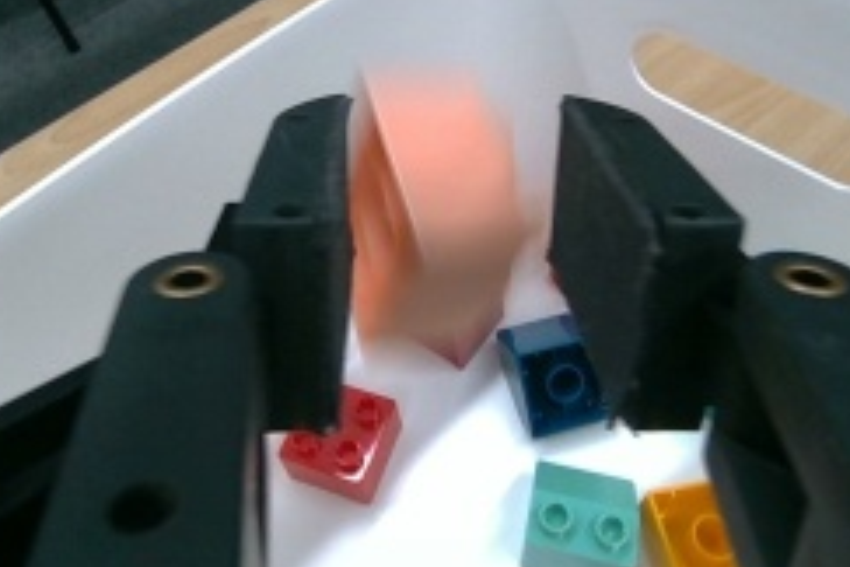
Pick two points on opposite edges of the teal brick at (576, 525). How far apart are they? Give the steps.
Physical size ≈ 3.2 cm
Edges: (527, 516), (637, 538)
Apparent size = sqrt((637 - 527)^2 + (538 - 516)^2) = 112 px
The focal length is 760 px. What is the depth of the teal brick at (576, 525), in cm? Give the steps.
Depth = focal length * physical size / apparent size = 760 * 3.2 / 112 = 21.7 cm
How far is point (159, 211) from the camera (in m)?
0.20
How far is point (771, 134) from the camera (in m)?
0.36
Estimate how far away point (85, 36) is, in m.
1.59
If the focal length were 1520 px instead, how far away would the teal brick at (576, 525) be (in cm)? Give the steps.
Depth = focal length * physical size / apparent size = 1520 * 3.2 / 112 = 43.4 cm
